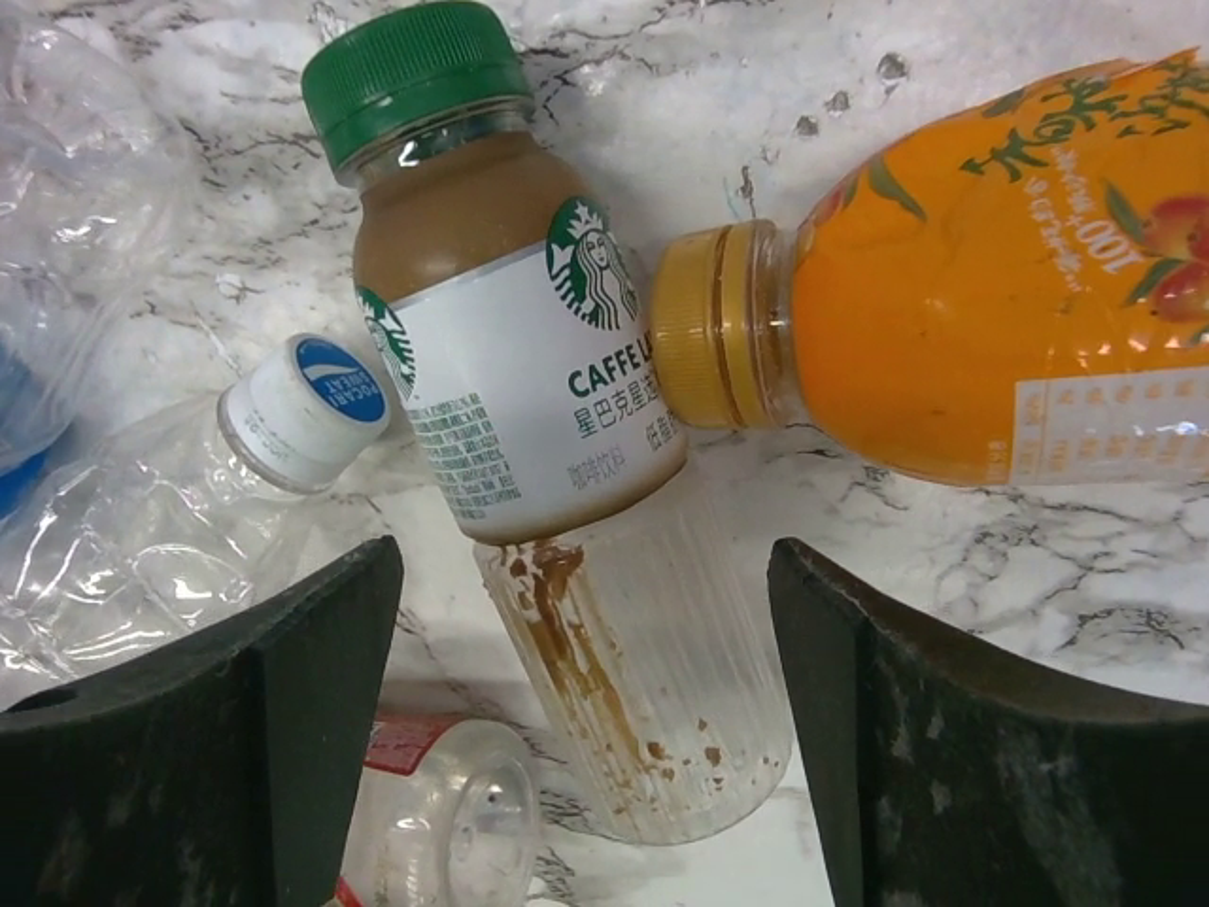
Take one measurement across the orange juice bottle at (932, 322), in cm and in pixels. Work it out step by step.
True span ≈ 6.0 cm
Opposite edges: (926, 124), (938, 483)
Span in pixels = √((938 - 926)² + (483 - 124)²) = 359 px
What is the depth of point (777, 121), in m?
0.154
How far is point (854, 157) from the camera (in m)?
0.153
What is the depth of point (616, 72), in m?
0.156
